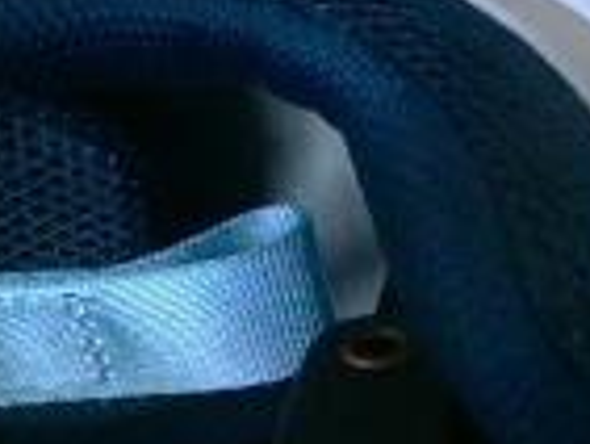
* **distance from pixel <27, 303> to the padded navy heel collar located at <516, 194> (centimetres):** 5.4
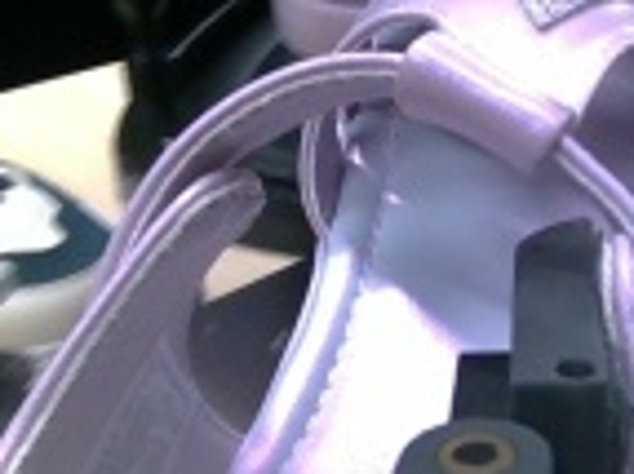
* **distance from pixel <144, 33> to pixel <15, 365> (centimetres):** 10.7
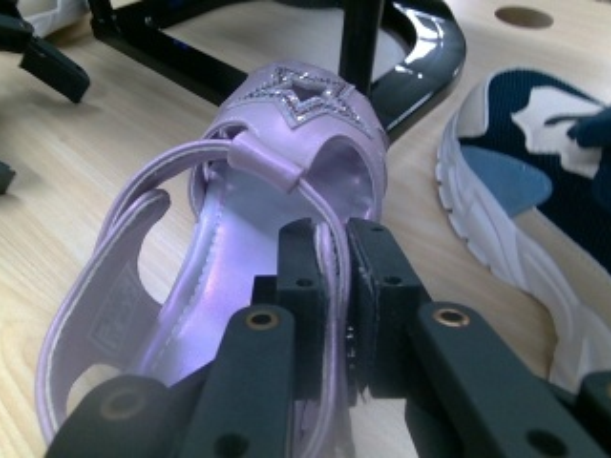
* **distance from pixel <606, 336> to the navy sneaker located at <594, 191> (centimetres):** 4.5
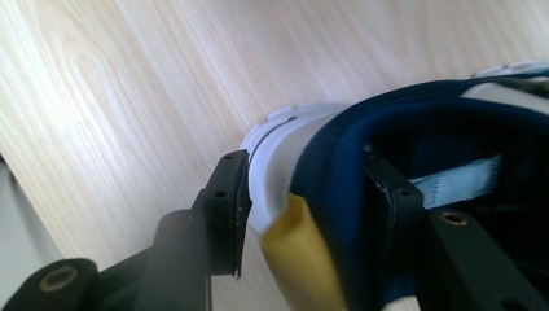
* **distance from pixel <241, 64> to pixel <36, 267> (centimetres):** 24.6
